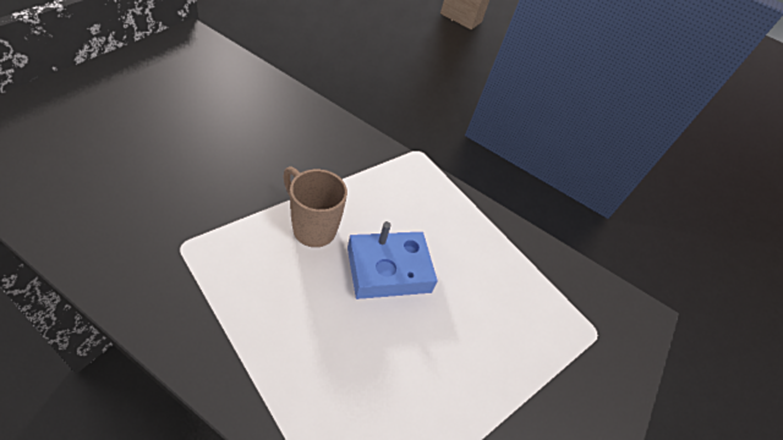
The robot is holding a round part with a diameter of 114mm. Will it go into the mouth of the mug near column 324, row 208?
No.
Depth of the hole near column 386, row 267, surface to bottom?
Approximately 7mm.
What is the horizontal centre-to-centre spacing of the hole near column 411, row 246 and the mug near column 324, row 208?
Approximately 144mm.
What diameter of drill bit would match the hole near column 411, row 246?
Approximately 23mm.
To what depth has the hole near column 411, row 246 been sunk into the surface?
Approximately 15mm.
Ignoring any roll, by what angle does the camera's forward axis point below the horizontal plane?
Approximately 50 deg.
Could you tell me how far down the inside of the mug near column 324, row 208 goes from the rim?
Approximately 87mm.
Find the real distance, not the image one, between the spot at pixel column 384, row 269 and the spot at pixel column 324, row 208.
Approximately 138mm.
